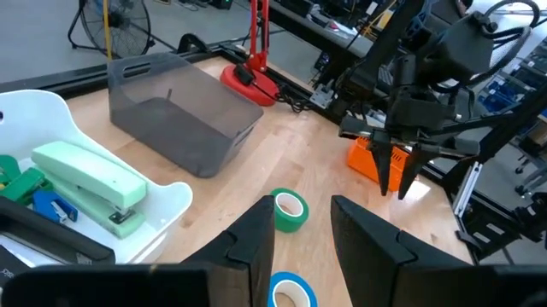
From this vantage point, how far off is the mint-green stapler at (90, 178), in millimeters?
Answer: ~251 mm.
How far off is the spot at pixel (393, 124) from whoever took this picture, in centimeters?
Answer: ~37.0 cm.
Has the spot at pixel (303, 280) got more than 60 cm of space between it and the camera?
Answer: No.
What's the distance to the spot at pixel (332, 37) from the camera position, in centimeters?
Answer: ~96.8 cm.
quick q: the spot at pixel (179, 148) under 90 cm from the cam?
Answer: Yes.
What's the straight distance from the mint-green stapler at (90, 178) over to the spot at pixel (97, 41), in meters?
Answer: ~2.303 m.
